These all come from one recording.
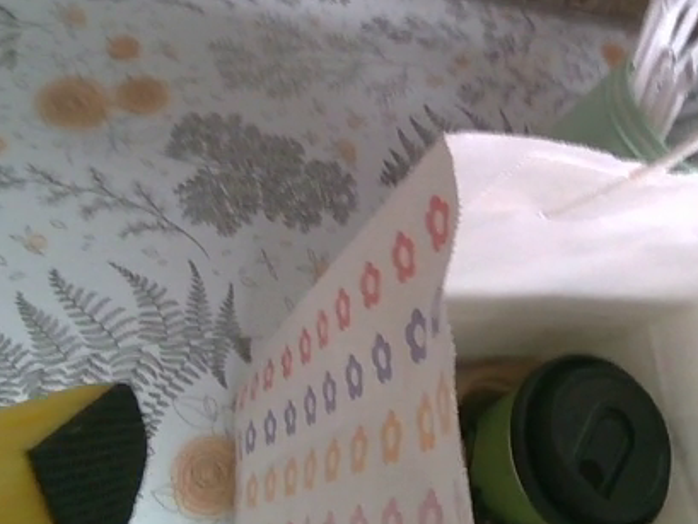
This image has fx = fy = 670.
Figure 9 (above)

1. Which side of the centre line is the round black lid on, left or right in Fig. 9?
Right
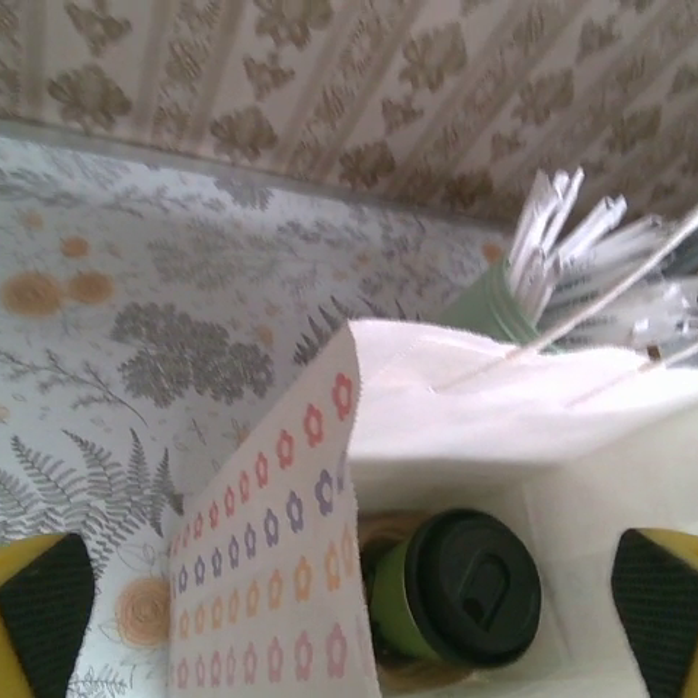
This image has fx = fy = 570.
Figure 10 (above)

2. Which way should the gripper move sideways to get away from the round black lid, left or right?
Left
